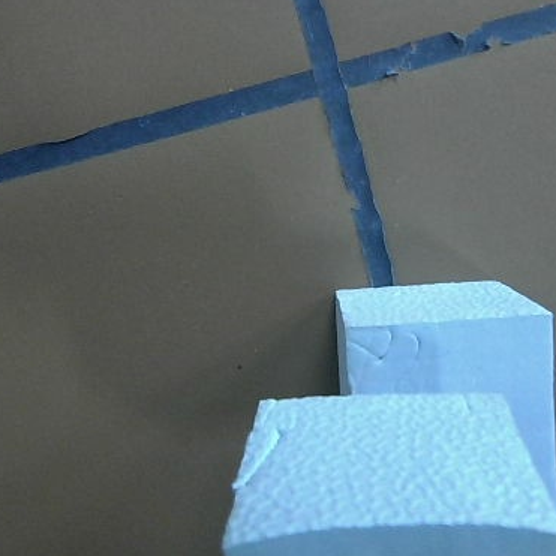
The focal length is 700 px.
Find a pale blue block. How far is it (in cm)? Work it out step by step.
Position in the image: (366, 475)
Opposite edges: (239, 476), (537, 476)
Apparent size = 537 - 239 = 298 px
Physical size ≈ 5.1 cm
Distance from the camera = focal length * physical size / apparent size = 700 * 5.1 / 298 = 12.0 cm
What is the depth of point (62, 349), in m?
0.25
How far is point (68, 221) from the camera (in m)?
0.25
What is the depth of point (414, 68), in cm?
25.2
